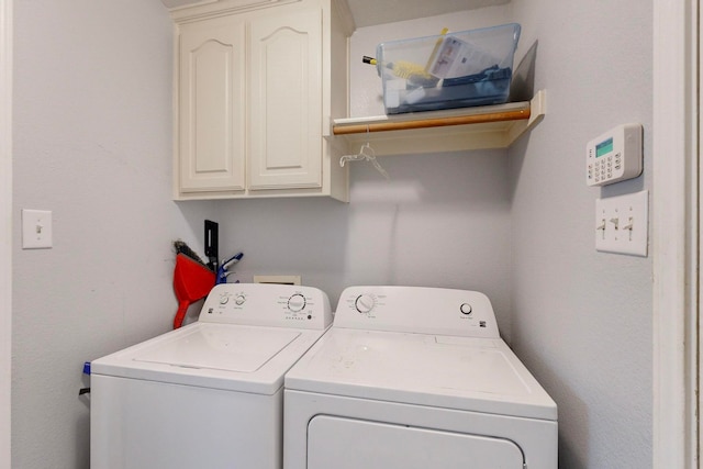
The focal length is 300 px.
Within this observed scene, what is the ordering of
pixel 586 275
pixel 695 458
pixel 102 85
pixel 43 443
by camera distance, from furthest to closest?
pixel 102 85
pixel 43 443
pixel 586 275
pixel 695 458

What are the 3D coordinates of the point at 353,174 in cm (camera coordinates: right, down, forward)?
(1, -33, 162)

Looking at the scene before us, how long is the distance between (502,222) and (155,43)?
1.88m

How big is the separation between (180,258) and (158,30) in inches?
43.6

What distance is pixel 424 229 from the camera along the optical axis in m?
1.54

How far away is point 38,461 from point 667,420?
1.67m

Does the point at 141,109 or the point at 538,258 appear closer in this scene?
the point at 538,258

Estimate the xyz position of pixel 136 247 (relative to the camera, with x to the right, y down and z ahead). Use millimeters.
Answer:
(-957, 59, 1316)

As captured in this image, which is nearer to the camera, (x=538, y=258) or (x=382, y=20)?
(x=538, y=258)

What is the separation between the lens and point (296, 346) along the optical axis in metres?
1.13

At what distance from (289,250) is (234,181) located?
19.6 inches

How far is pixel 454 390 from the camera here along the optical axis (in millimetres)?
785

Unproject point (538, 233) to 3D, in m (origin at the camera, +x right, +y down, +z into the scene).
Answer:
(0.67, 0.00, 1.05)

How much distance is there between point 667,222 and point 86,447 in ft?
6.04

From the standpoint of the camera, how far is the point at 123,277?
4.12 ft

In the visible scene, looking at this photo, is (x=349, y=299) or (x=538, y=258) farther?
(x=349, y=299)

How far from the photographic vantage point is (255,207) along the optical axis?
175 centimetres

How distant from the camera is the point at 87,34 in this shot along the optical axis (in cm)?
112

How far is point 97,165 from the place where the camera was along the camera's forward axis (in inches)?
45.4

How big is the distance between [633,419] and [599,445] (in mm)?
172

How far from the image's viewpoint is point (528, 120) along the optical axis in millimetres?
1123

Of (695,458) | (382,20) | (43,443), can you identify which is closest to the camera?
(695,458)

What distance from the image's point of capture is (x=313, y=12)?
130 centimetres
